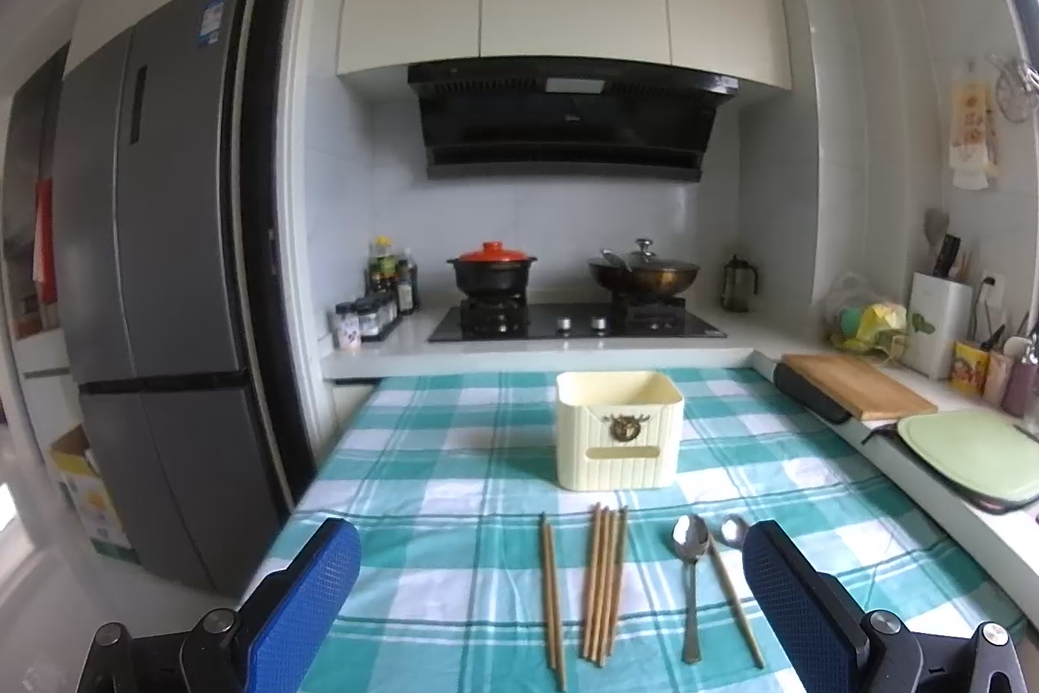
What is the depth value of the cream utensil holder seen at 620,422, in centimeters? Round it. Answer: 57 centimeters.
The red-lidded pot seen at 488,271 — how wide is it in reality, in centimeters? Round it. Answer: 20 centimeters.
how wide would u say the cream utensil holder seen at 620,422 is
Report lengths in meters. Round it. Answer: 0.16 meters.
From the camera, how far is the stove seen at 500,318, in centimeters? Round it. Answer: 121 centimeters.
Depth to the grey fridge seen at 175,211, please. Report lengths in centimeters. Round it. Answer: 75 centimeters.
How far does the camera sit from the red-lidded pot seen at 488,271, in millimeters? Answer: 1168 millimeters.
